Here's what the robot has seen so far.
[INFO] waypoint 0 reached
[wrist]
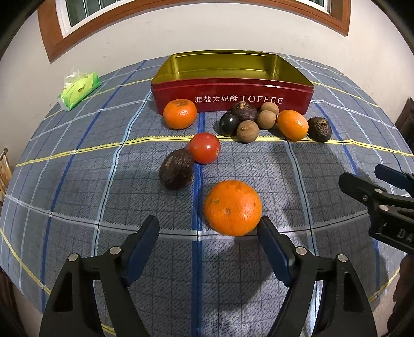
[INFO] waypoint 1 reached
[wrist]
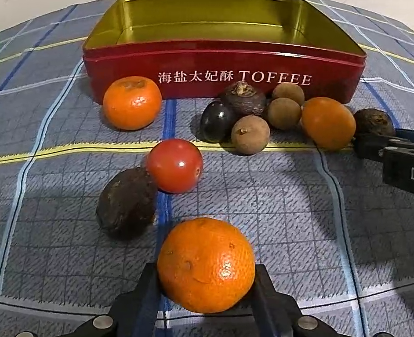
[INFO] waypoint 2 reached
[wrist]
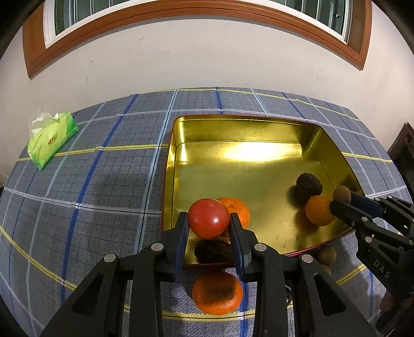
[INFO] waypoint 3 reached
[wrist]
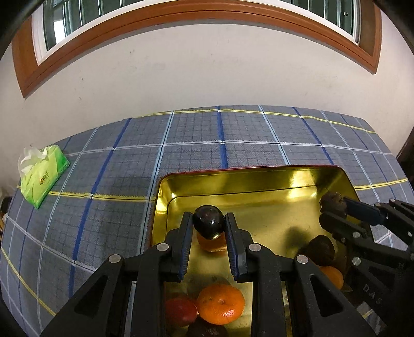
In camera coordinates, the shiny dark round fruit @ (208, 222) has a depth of 10.8 centimetres.
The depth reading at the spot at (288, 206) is 18.5 centimetres.
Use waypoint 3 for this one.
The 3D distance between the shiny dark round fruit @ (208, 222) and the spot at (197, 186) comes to 7.7 centimetres.
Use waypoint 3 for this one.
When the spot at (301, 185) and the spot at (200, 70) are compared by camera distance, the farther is the spot at (200, 70).
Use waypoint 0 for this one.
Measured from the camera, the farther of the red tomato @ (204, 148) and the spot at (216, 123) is the spot at (216, 123).
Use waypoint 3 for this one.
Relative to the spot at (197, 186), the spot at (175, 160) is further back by 6.2 centimetres.
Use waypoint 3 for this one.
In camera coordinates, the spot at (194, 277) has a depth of 13.9 centimetres.
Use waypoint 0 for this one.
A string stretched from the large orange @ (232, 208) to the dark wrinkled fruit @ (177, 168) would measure 5.8 centimetres.
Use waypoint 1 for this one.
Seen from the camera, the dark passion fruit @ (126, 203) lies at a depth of 12.3 centimetres.
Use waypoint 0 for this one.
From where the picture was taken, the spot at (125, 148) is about 18.2 centimetres away.
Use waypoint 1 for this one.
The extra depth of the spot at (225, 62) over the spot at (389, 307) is 7.5 centimetres.
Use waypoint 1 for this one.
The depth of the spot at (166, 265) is 10.0 centimetres.
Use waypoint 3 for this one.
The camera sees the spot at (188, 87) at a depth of 41.8 centimetres.
